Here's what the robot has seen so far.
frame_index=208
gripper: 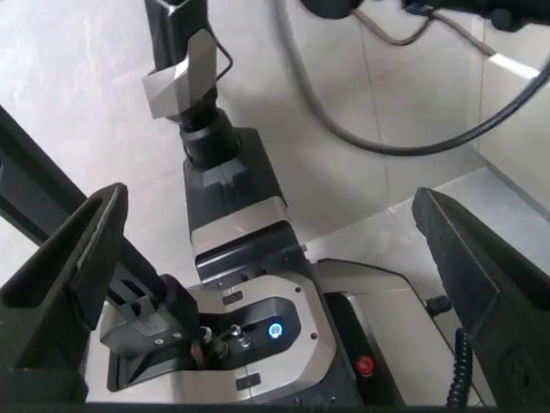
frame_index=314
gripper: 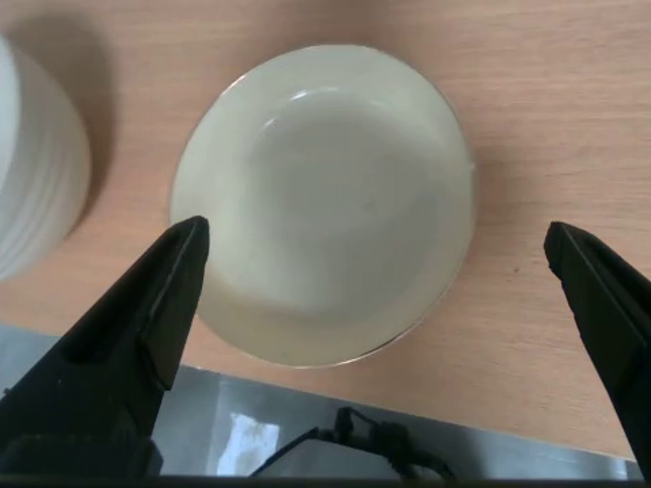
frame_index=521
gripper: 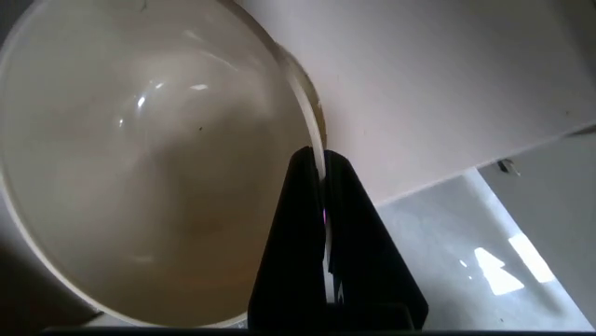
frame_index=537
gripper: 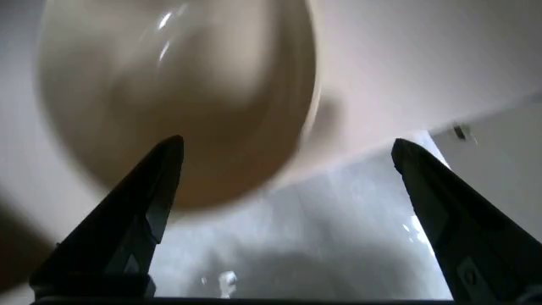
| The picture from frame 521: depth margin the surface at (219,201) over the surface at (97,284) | 0.04 m |
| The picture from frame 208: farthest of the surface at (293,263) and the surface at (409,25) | The surface at (409,25) |
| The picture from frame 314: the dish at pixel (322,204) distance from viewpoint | 0.23 m |
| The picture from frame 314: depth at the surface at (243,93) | 0.23 m |
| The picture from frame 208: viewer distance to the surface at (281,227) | 0.59 m |
